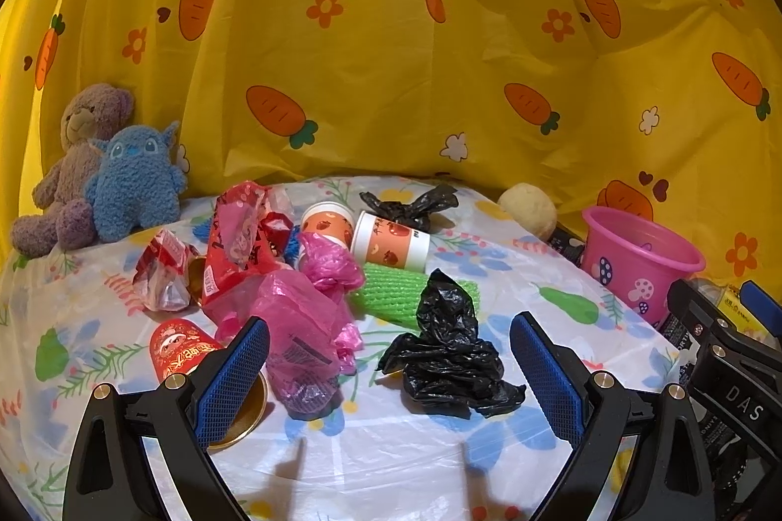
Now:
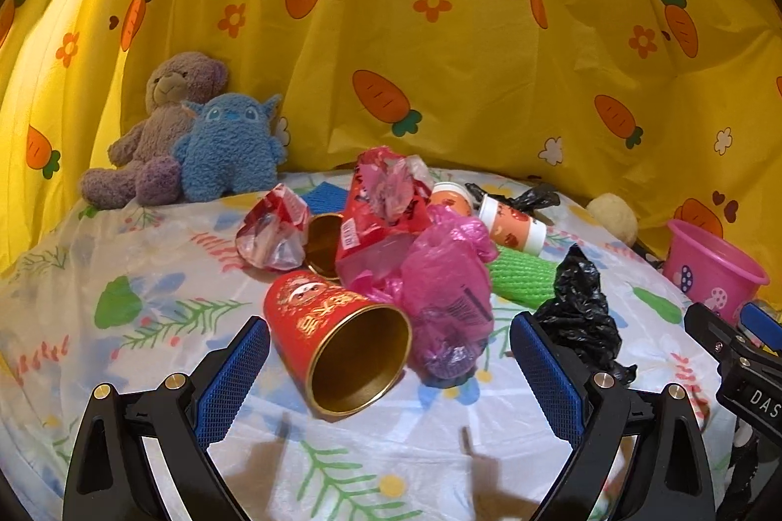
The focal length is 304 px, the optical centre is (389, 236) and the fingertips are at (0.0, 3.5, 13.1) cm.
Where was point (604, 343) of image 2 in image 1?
[474, 372]
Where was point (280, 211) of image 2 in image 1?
[162, 256]
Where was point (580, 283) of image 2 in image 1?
[443, 311]
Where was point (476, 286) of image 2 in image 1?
[306, 333]
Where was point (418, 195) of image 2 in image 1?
[261, 239]
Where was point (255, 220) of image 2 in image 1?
[145, 265]
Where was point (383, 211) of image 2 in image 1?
[242, 252]
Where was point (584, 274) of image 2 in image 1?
[445, 302]
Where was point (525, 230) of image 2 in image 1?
[404, 245]
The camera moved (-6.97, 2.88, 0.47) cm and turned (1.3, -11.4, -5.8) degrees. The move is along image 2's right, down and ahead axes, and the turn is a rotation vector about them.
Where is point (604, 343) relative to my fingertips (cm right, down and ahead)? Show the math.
Same point in image 1: (474, 372)
Lens distortion: too large to triangulate
Estimated depth ≈ 16.8 cm
Right of the camera ≈ 15.5 cm
Down from the camera ≈ 7.7 cm
From the fingertips = (right, down, depth) − fingertips = (15.5, 7.7, 16.8) − (0.0, 3.5, 13.1) = (15.5, 4.2, 3.7) cm
If I closed now, would that point be between the fingertips? no
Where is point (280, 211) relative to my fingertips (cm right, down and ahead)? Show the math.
Same point in image 1: (162, 256)
Lens distortion: too large to triangulate
Estimated depth ≈ 26.6 cm
Right of the camera ≈ -10.1 cm
Down from the camera ≈ -2.3 cm
From the fingertips = (right, down, depth) − fingertips = (-10.1, -2.3, 26.6) − (0.0, 3.5, 13.1) = (-10.1, -5.8, 13.5) cm
If I closed now, would that point be between the fingertips? no
